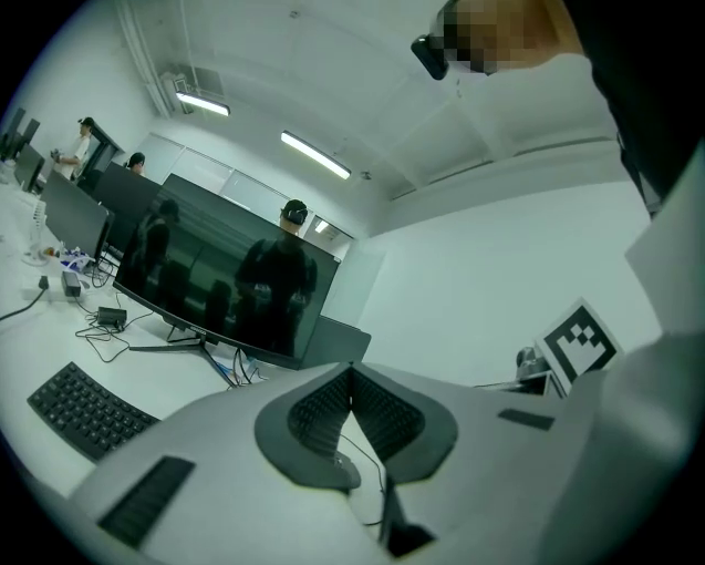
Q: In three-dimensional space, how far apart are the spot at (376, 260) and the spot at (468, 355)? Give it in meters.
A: 1.901 m
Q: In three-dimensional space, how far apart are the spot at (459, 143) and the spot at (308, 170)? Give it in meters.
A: 2.537 m
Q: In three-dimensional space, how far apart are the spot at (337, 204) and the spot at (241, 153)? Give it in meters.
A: 2.002 m
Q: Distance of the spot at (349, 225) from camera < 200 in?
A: yes
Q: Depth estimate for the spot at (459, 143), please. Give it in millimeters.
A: 1656 mm
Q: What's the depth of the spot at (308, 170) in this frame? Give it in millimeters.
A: 2703 mm
